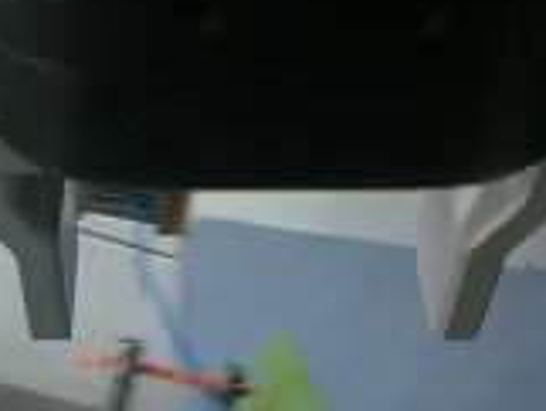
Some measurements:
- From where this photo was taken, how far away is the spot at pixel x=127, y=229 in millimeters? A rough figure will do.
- 1119 mm.
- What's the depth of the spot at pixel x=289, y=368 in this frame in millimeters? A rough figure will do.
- 718 mm.
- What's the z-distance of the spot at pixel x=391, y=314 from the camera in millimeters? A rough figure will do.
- 1058 mm.
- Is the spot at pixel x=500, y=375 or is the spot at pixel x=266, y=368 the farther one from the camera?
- The spot at pixel x=500, y=375.
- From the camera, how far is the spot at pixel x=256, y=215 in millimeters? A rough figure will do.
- 1277 mm.
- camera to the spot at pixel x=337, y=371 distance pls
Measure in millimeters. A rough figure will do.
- 952 mm.
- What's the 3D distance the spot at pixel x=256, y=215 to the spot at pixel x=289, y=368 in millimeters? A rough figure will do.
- 570 mm.
